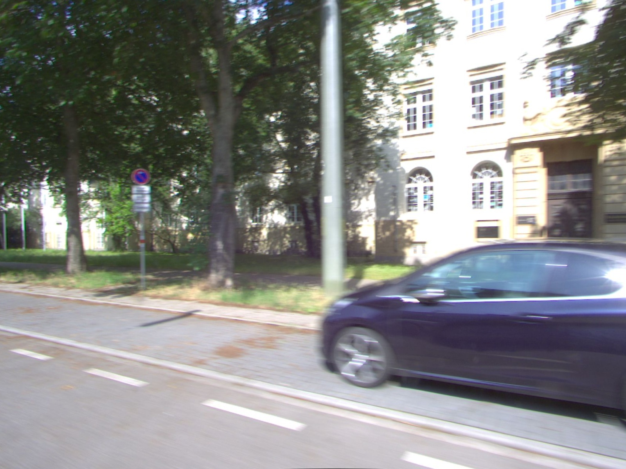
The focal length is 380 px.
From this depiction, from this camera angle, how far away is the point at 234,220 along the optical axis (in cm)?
1056

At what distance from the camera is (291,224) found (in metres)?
32.0

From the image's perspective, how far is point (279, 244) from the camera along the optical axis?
32.4 meters

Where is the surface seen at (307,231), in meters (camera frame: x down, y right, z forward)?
(-0.17, -0.34, 25.76)

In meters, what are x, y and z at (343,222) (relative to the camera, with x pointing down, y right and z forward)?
(-0.25, 0.69, 8.64)

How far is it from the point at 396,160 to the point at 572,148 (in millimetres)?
7881

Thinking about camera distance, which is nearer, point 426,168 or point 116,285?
point 116,285

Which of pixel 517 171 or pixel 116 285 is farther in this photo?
pixel 517 171

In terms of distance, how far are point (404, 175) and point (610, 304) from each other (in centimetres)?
1774

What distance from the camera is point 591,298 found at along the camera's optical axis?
2.88 m

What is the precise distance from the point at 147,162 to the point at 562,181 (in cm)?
1800

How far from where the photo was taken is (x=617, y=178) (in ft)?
48.2

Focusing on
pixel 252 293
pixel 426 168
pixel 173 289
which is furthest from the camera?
pixel 426 168

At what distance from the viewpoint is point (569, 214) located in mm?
16249

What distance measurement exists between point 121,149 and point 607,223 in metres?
21.4

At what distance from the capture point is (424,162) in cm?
1943

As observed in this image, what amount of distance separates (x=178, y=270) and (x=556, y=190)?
16672 millimetres

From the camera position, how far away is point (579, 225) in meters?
16.1

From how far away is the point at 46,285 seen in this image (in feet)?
41.6

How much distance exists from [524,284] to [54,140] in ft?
52.0

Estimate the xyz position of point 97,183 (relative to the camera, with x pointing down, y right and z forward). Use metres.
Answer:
(-2.62, -11.58, 21.35)

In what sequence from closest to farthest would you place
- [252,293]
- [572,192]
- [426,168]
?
1. [252,293]
2. [572,192]
3. [426,168]
